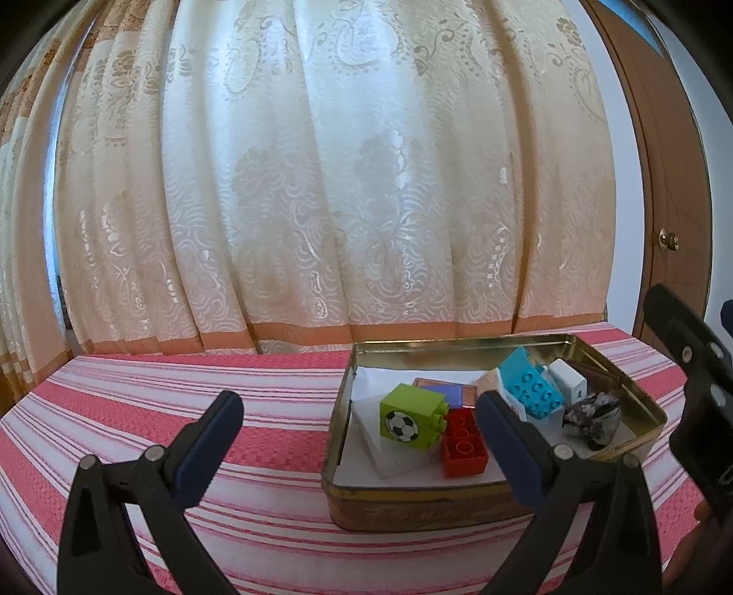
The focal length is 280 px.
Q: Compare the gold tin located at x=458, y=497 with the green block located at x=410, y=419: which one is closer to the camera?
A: The closer one is the gold tin.
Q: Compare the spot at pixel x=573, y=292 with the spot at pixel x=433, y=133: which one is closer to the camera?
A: The closer one is the spot at pixel x=433, y=133.
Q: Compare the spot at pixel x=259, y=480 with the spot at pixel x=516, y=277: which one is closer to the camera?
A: The closer one is the spot at pixel x=259, y=480.
